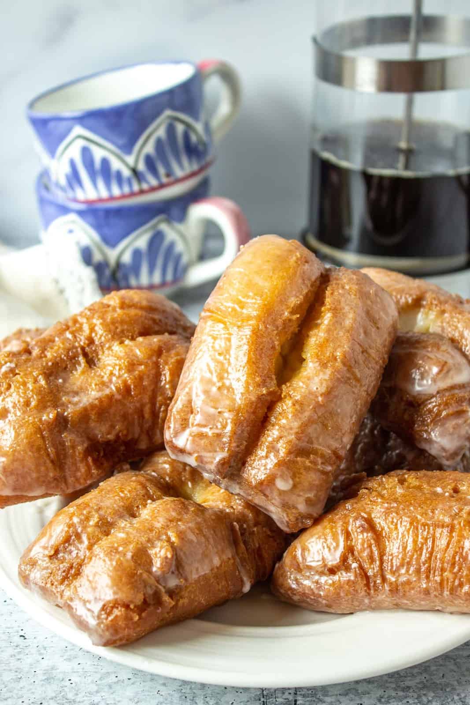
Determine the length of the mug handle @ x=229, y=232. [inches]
It comes to about 1.8 inches.
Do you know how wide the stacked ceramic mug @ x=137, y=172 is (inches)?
4.6 inches or so.
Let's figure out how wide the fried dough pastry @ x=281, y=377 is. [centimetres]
That'd be about 6.5 centimetres.
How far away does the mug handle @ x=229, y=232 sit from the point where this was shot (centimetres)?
Approximately 67.2 centimetres.
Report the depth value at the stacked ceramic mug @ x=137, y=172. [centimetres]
I'd estimate 65.3 centimetres.
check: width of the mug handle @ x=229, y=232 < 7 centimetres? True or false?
True
